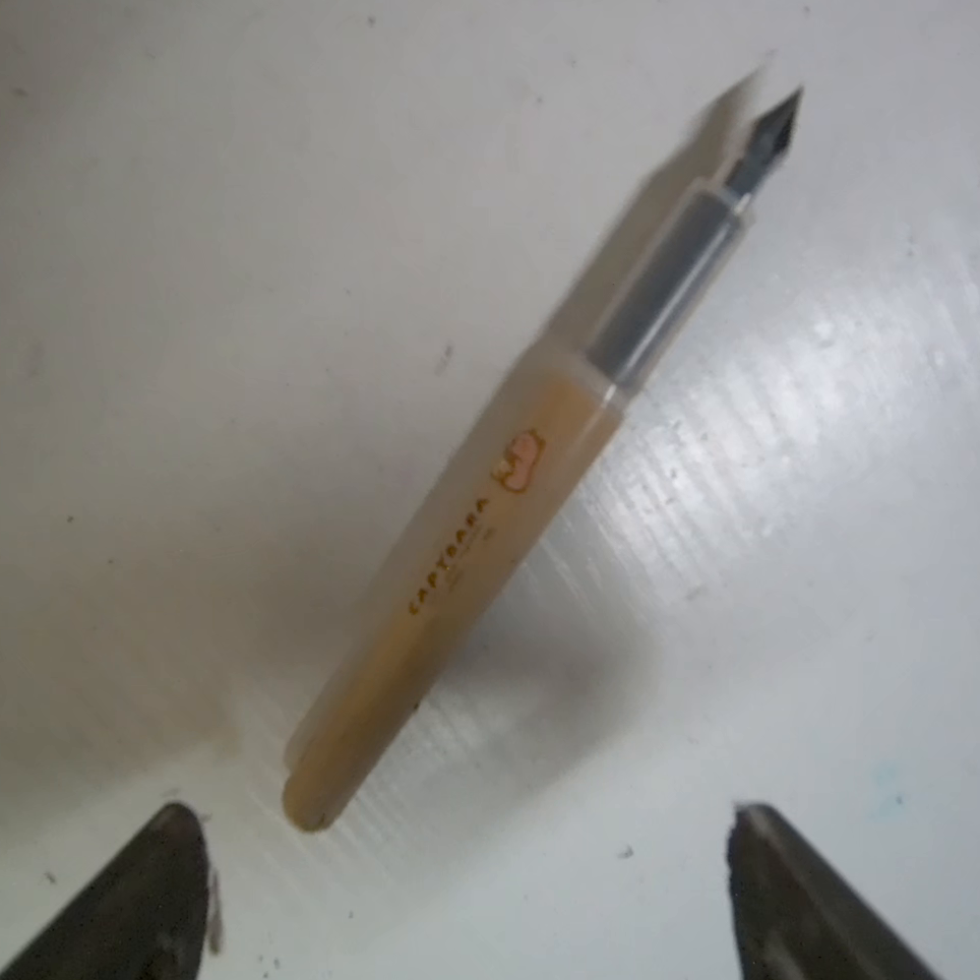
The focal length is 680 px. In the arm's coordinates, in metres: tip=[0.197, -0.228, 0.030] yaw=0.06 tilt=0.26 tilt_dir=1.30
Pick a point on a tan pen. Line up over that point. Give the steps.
Tan pen: pixel (516, 469)
Spot straight below the gripper: (453, 742)
Error right in the image: about 0.009 m
Error up in the image: about 0.048 m
Image right, in the arm's axes = (cos(yaw), sin(yaw)) = (cos(0.06), sin(0.06)) = (0.998, 0.060)
Image up, in the arm's axes = (-sin(yaw), cos(yaw)) = (-0.060, 0.998)
Move = error right * image right + error up * image up = 0.009 * (0.998, 0.060) + 0.048 * (-0.060, 0.998) = (0.006, 0.048) m
Goal = tip + move = (0.197, -0.228) + (0.006, 0.048) = (0.203, -0.180) m
Length of the move = sqrt(0.006^2 + 0.048^2) = 0.048 m
Lined up already (within 0.02 m)? 0.048 >= 0.02, so no
